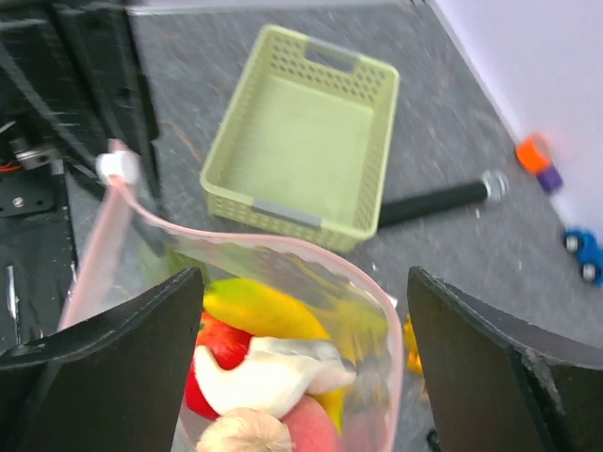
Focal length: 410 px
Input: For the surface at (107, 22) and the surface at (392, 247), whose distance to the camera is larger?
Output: the surface at (392, 247)
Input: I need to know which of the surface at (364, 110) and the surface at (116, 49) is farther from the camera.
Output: the surface at (364, 110)
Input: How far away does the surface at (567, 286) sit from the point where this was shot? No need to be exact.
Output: approx. 24 in
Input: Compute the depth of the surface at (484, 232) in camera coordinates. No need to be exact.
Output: approx. 24 in
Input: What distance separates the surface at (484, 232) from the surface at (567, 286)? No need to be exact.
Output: approx. 6 in
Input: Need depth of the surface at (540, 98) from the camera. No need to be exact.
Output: approx. 27 in
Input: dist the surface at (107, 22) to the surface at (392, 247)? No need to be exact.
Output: approx. 18 in
